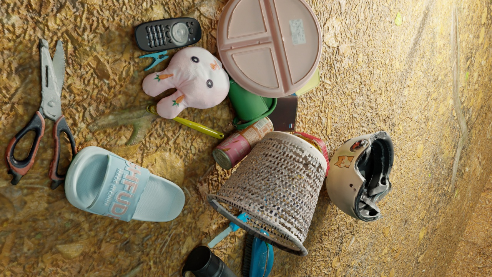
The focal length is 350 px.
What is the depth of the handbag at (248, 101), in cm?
75.8
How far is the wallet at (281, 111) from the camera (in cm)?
87.6
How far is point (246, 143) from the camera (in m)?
0.752
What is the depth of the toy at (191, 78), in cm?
65.1
